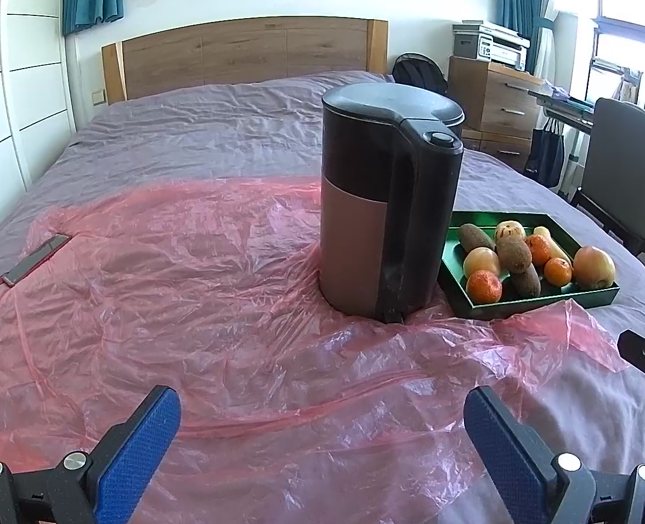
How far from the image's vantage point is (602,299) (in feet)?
1.19

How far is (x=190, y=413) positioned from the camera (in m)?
0.25

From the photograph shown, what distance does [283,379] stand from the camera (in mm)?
288

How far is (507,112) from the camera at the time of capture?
5.311 feet

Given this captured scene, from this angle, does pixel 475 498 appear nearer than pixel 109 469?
No

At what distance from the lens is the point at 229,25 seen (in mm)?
1398

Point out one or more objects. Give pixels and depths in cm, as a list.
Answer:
- pink plastic sheet (153, 316): 34.3 cm

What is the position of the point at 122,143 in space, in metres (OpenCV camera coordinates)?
(-0.710, -0.441, 1.004)

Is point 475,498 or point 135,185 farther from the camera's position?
point 135,185

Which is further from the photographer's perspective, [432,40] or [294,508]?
[432,40]

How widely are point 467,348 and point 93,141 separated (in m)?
1.42

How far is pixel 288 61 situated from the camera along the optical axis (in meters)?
1.58

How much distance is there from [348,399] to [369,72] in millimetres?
1785

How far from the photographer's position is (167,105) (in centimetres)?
125.7

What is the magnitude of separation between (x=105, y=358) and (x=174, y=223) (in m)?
0.26

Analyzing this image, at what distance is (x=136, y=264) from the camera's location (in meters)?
0.42

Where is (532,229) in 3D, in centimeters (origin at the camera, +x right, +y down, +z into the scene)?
(39.2, -6.8, 54.0)

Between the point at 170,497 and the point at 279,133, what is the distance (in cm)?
95.3
